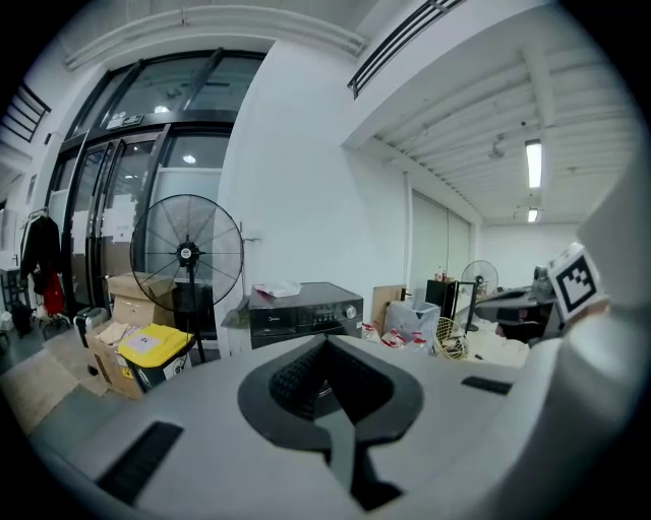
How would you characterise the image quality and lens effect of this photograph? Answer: Fairly clear, with strong fisheye distortion and dark corners
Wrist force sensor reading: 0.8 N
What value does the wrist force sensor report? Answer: 0.8 N
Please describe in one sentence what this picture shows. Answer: A wide-angle view from a gripper shows a white-walled indoor space with tall dark-framed glass doors, a large black standing fan, cardboard boxes, a bin with a yellow lid, and a dark front-panelled appliance.
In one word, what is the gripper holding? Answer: Nothing
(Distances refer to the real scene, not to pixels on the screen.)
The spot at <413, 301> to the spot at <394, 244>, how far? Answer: 0.87 m.
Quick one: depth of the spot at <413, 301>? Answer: 1.98 m.
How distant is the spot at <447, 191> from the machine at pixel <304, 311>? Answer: 3.71 m.
